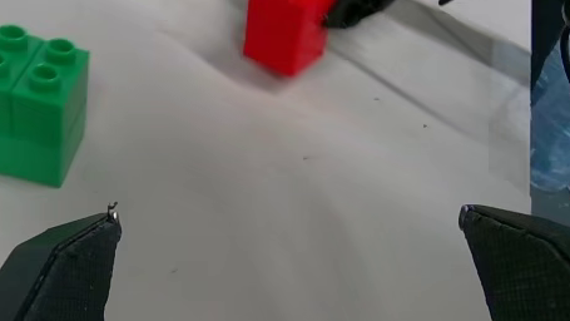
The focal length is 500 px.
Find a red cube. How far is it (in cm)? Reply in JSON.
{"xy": [291, 0], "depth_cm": 23.8}
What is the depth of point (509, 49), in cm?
38.7
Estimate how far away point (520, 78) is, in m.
0.36
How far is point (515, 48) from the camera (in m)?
0.39
